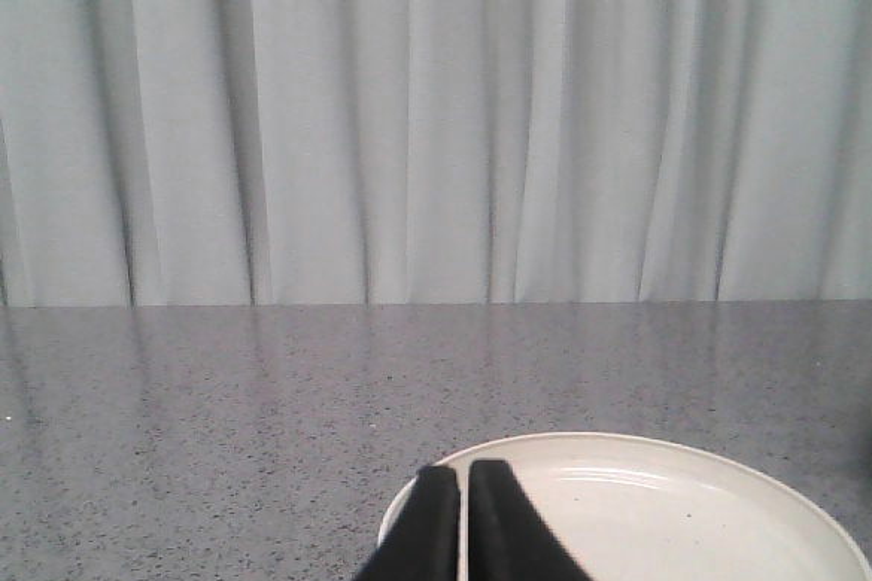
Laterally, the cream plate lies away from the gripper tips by 12 cm right.
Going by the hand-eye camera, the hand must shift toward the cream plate down.
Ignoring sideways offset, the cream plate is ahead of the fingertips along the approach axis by 16 cm.
